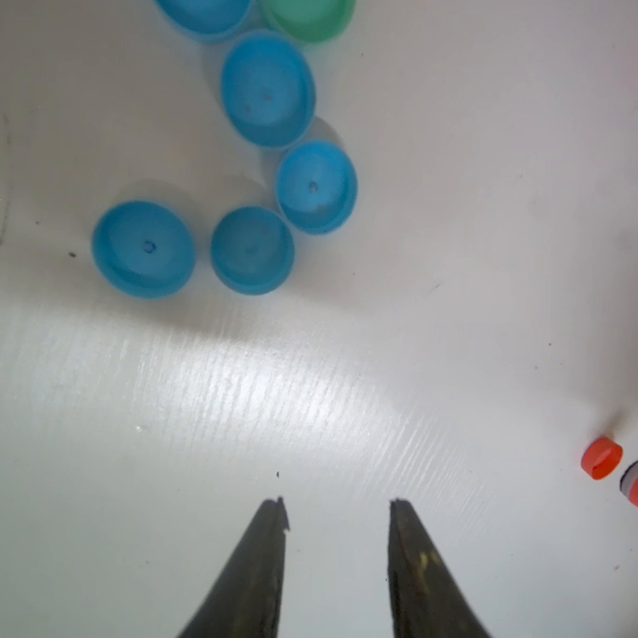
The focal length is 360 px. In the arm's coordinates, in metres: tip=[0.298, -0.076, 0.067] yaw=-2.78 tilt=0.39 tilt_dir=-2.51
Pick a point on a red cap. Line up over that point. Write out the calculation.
Red cap: pixel (600, 461)
Where the gripper would land: (286, 402)
Error right in the image ~ 0.195 m
Error up in the image ~ -0.083 m
Image right, in the arm's axes = (cos(yaw), sin(yaw)) = (cos(-2.78), sin(-2.78)) = (-0.935, -0.354)
Image up, in the arm's axes = (-sin(yaw), cos(yaw)) = (0.354, -0.935)
Move = error right * image right + error up * image up = 0.195 * (-0.935, -0.354) + (-0.083) * (0.354, -0.935) = (-0.212, 0.009) m
Goal = tip + move = (0.298, -0.076) + (-0.212, 0.009) = (0.086, -0.067) m
Length of the move = sqrt((-0.212)**2 + 0.009**2) = 0.212 m
Lined up already (within 0.02 m)? 0.212 >= 0.02, so no
